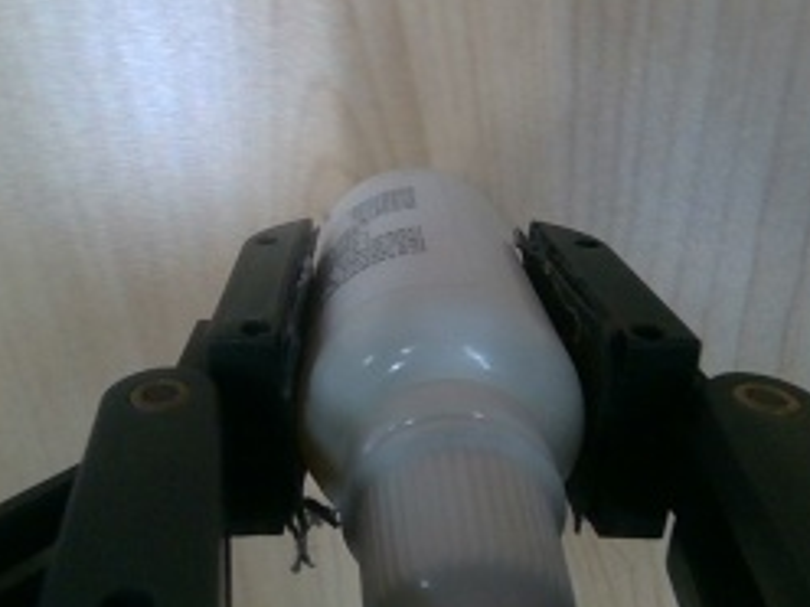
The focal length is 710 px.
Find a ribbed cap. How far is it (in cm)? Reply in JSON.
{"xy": [458, 513], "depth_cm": 6.0}
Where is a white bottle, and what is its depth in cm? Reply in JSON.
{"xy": [442, 406], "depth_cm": 6.9}
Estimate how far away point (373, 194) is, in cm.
10.6
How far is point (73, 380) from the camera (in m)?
0.16
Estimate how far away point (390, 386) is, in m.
0.07
